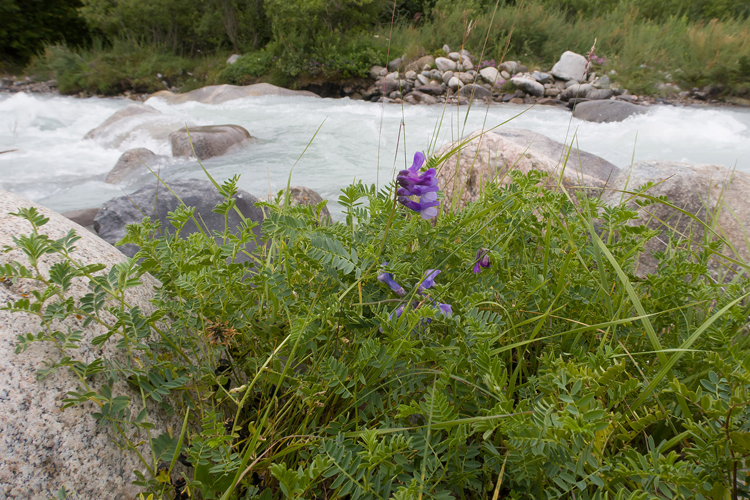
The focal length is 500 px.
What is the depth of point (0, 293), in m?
0.89
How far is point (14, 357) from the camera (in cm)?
84.9
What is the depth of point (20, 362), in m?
0.85
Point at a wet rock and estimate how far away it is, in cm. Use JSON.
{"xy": [167, 204], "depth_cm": 247.4}
